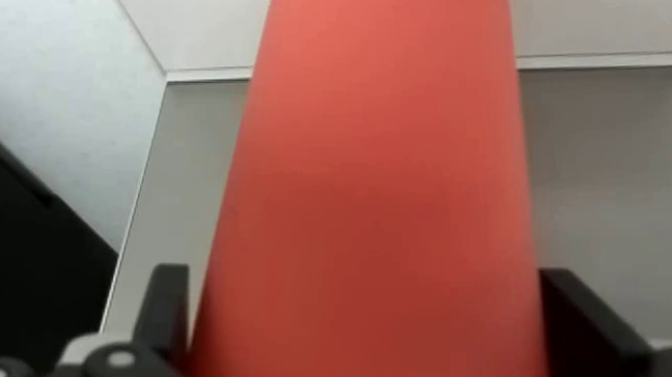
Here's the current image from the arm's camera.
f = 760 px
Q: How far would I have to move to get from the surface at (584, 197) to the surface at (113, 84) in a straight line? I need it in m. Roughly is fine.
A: 0.21 metres
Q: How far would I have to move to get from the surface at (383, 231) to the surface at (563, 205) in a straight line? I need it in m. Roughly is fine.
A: 0.11 metres
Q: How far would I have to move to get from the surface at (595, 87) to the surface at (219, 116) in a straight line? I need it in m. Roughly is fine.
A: 0.13 metres
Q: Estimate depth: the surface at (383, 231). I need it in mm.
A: 142 millimetres
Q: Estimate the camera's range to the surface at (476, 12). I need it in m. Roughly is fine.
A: 0.18 metres
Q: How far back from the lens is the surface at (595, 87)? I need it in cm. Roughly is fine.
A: 26 centimetres
